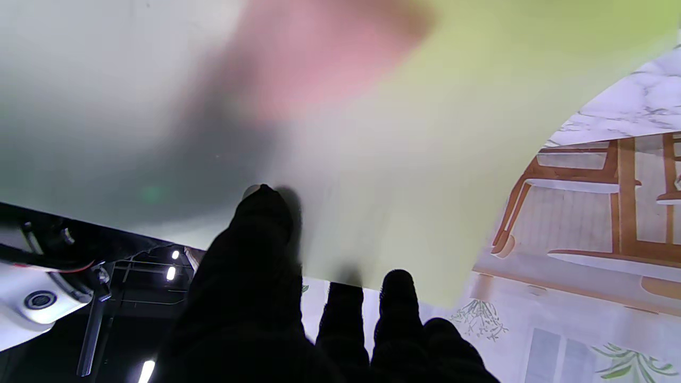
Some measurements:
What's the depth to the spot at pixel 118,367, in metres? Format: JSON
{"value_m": 3.804}
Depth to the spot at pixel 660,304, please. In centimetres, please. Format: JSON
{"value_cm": 37.6}
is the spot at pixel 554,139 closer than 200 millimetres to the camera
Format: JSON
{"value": false}
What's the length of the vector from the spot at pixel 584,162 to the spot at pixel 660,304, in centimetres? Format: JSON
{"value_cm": 22.1}
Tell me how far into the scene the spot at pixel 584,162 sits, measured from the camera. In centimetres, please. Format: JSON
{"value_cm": 46.5}
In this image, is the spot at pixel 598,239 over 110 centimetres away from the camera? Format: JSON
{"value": false}
